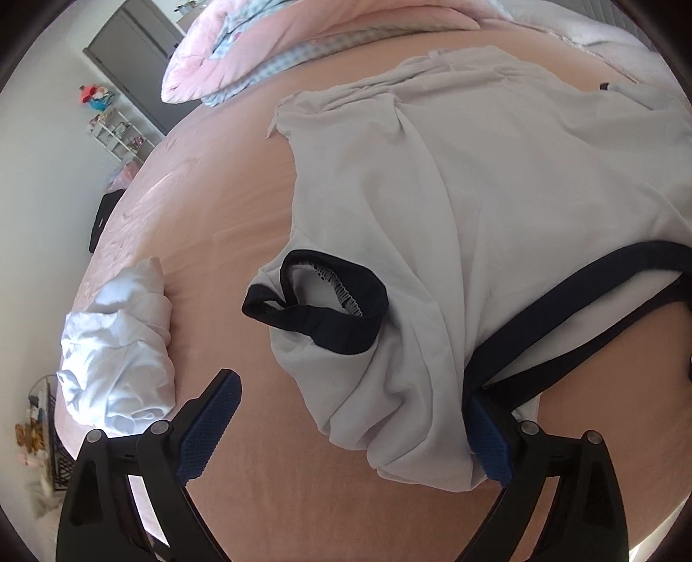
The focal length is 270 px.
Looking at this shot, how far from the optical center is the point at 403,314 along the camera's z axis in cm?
10.9

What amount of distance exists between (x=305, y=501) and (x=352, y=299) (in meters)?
0.11

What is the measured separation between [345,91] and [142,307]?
345 millimetres

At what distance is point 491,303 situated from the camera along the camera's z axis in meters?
0.11

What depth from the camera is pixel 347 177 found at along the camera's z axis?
0.17 meters

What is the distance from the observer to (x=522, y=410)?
8.6 cm

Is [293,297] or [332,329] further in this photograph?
[293,297]

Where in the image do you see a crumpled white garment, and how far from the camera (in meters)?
(116,346), 0.174 meters

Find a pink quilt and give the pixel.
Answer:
(268,39)

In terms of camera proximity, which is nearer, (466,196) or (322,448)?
(322,448)

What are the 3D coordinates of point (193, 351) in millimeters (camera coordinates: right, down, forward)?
(-120, 45, 188)

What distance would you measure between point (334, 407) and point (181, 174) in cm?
54.8

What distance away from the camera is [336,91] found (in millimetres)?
293

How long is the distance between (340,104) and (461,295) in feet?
0.92

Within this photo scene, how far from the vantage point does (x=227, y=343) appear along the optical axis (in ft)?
0.57

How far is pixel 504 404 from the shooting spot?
0.09m

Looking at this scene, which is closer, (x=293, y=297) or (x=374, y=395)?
(x=374, y=395)

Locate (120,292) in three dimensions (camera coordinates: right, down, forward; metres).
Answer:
(-0.222, -0.002, 0.198)

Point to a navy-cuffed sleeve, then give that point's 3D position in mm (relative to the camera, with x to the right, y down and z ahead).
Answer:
(320, 298), at (-11, 1, 134)

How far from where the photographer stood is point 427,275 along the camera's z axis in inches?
4.68
